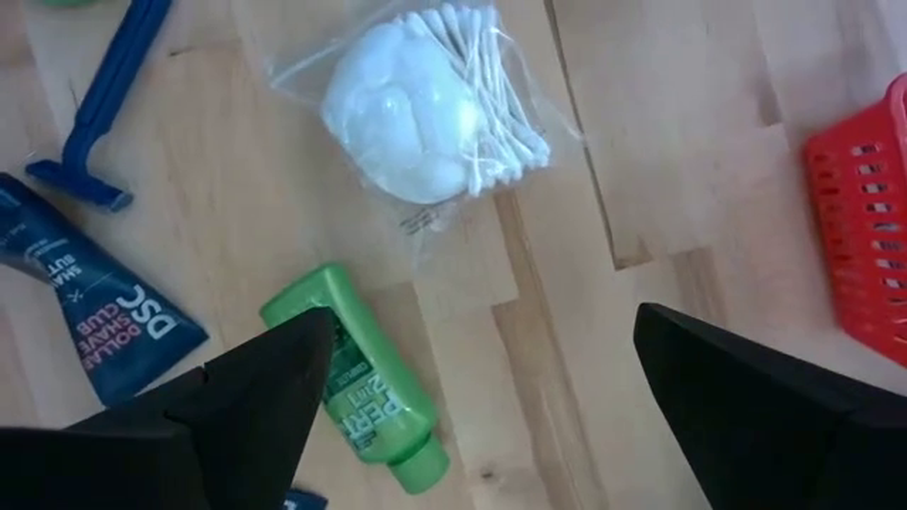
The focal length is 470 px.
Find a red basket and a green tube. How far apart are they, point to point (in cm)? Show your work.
Red basket: at (855, 155), depth ≈ 16.7 cm
Green tube: at (379, 405), depth ≈ 17.7 cm
Gap across the image ≈ 19.9 cm
Depth gap = 17.7 - 16.7 = 1.0 cm
Distance = √(gap across the image² + depth gap²) = √(19.9² + 1.0²) = 19.9 cm
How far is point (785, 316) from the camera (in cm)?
20.2
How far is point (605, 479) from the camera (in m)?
0.20
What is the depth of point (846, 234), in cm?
18.2
